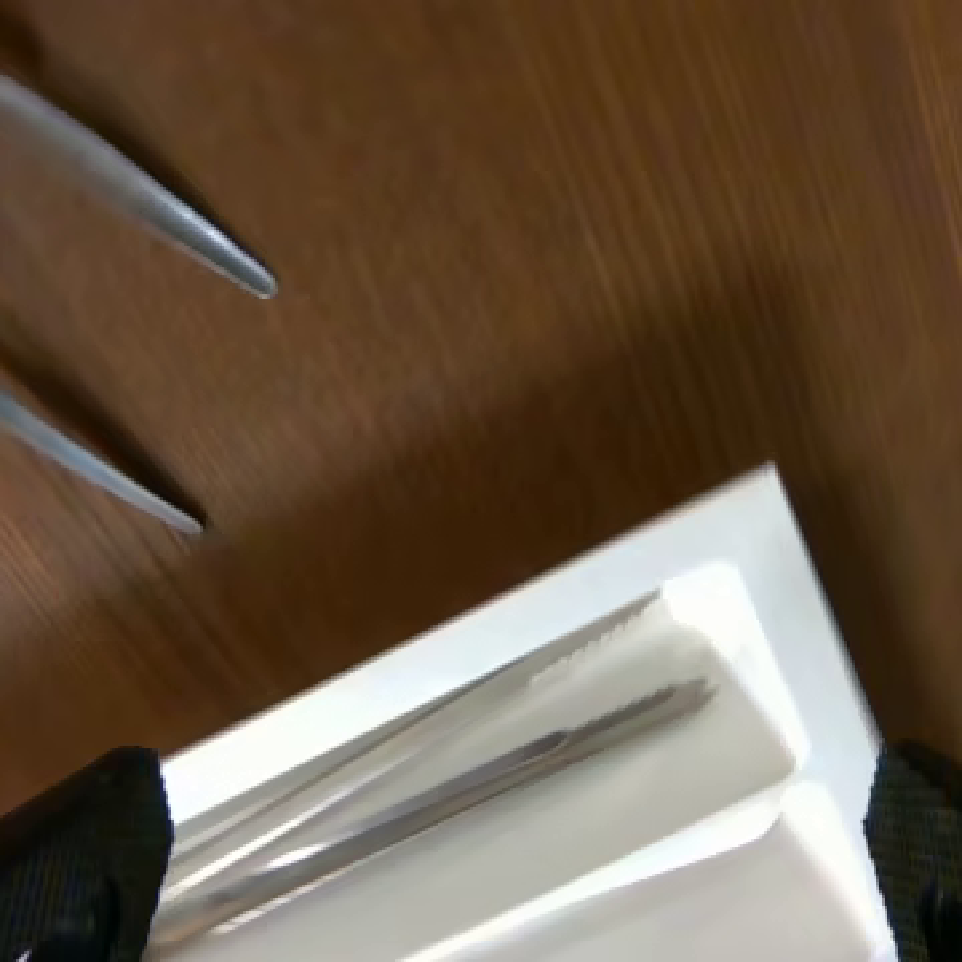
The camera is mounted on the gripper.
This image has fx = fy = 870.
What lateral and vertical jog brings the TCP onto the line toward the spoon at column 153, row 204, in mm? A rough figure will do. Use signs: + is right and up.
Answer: [-96, 39]
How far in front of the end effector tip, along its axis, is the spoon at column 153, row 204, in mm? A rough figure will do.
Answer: 161
